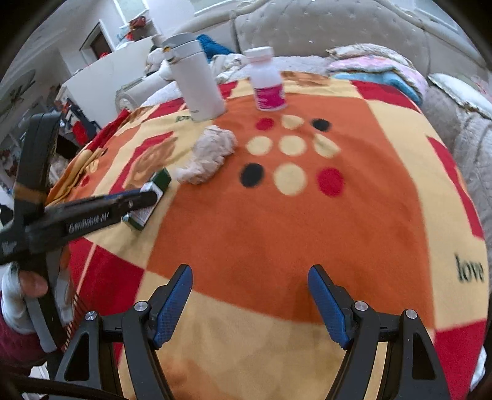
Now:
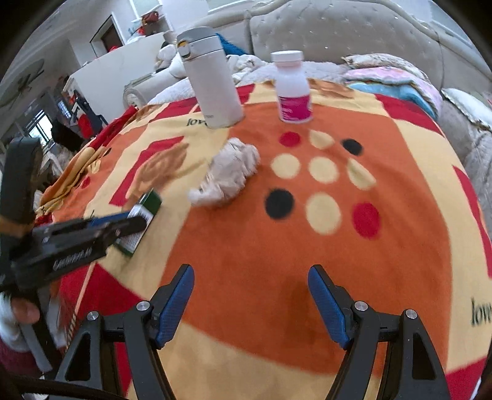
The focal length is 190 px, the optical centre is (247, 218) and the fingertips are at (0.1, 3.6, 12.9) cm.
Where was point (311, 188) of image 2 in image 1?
[280, 160]
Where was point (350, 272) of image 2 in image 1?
[315, 225]
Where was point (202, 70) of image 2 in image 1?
[186, 72]
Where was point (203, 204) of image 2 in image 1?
[187, 179]
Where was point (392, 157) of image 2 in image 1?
[361, 131]
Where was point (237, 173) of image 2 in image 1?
[215, 153]
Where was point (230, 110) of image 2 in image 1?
[214, 105]
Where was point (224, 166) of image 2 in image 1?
[203, 147]
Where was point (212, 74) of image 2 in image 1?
[195, 75]
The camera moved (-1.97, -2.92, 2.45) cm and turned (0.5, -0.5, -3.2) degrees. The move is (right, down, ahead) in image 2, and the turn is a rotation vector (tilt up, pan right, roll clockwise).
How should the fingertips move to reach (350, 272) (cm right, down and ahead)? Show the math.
Same point in image 1: (315, 225)
Lens distortion: too large to triangulate
Estimated depth ≈ 11.8 cm
Right of the camera ≈ 7.4 cm
Down from the camera ≈ 3.8 cm
Offset = (right, down, depth) - fingertips = (7.4, 3.8, 11.8) - (0.1, 3.6, 12.9) = (7.3, 0.2, -1.1) cm
Between the fingers? no
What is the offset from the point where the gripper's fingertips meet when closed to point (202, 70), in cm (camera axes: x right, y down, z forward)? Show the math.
Same point in image 1: (186, 72)
Lens distortion: too large to triangulate
Estimated depth ≈ 19.9 cm
Right of the camera ≈ -6.3 cm
Down from the camera ≈ -20.5 cm
Offset = (right, down, depth) - fingertips = (-6.3, -20.5, 19.9) - (0.1, 3.6, 12.9) = (-6.4, -24.1, 7.0) cm
Between the fingers? no
